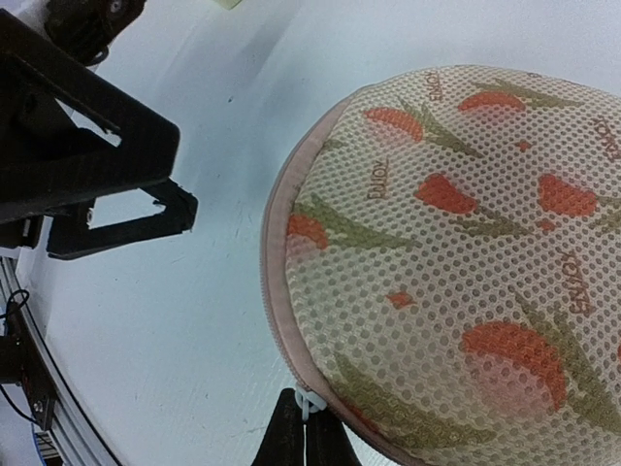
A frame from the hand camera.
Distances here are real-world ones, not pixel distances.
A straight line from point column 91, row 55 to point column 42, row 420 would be 38 centimeters long.
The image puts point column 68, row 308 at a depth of 29 centimeters.
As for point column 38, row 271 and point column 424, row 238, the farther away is point column 38, row 271.
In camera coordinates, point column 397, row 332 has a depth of 8 centimeters.
